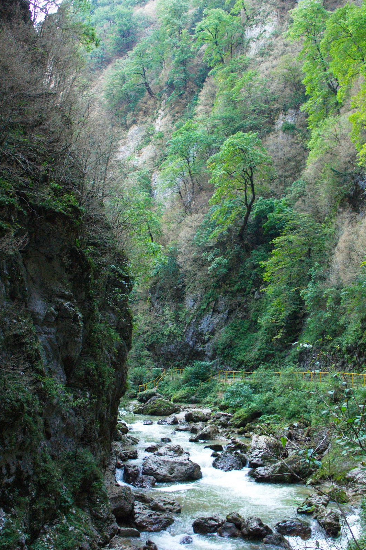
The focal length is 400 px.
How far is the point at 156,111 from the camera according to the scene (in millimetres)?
47051

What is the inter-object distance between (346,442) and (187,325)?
82.1ft

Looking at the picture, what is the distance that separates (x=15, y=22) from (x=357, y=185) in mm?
15382

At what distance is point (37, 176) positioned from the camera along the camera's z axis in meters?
7.77

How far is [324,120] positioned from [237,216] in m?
7.56

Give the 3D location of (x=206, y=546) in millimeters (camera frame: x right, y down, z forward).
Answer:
(451, 5129, 7472)

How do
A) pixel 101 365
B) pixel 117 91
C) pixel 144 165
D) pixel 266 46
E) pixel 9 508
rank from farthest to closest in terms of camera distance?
pixel 117 91 > pixel 144 165 > pixel 266 46 > pixel 101 365 > pixel 9 508

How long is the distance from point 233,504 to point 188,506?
3.58ft

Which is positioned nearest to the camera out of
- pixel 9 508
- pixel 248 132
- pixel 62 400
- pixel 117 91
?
pixel 9 508

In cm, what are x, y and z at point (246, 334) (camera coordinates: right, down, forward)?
(379, 357, 2409)

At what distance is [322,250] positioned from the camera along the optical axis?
19997 millimetres

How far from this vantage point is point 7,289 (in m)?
6.22

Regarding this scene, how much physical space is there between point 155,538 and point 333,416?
6351mm

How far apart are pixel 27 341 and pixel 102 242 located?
5.30 meters

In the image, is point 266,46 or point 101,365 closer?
point 101,365

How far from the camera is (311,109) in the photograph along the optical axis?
25.4 meters

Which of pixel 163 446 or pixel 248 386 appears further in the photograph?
pixel 248 386

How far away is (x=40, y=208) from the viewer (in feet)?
24.5

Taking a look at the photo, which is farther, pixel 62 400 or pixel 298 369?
pixel 298 369

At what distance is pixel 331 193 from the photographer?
66.9ft

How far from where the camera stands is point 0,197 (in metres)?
6.29

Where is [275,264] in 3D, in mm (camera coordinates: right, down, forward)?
(5008, -550, 21680)

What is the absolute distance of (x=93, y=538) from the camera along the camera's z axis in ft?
21.2
